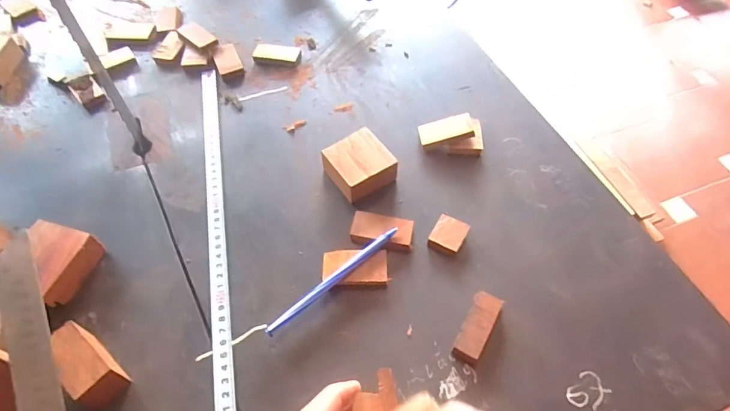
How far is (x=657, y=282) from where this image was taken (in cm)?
38.8

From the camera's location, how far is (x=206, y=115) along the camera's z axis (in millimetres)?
509

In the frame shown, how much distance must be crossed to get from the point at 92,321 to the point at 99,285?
3.5 centimetres

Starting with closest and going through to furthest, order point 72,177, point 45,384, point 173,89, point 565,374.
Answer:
1. point 45,384
2. point 565,374
3. point 72,177
4. point 173,89

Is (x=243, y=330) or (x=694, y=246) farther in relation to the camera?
(x=694, y=246)

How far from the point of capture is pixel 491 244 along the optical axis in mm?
413

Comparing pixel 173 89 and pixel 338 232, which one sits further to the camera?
pixel 173 89

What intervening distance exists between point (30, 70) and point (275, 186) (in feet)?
1.209

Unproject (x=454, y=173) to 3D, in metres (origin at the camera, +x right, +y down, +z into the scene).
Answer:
(0.090, -0.032, 0.464)

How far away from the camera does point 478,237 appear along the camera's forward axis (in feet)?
1.368

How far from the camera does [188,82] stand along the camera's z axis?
54.3cm

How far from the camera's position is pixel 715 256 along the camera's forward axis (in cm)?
140.2

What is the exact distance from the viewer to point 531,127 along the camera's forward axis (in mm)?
502

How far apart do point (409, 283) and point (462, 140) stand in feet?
0.547

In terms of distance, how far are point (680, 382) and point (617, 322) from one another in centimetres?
5.6

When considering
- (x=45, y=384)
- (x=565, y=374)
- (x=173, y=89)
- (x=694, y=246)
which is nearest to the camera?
(x=45, y=384)

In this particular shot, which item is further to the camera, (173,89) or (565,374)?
(173,89)

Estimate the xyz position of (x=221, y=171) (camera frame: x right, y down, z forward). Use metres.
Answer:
(-0.145, -0.034, 0.463)

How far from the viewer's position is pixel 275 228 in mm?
426

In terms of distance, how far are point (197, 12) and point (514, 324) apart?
1.830 ft

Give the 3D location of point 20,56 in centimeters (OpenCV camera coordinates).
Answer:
(-42.3, -18.3, 56.2)

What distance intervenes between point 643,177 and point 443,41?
1.367 m

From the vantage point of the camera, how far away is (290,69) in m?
0.550
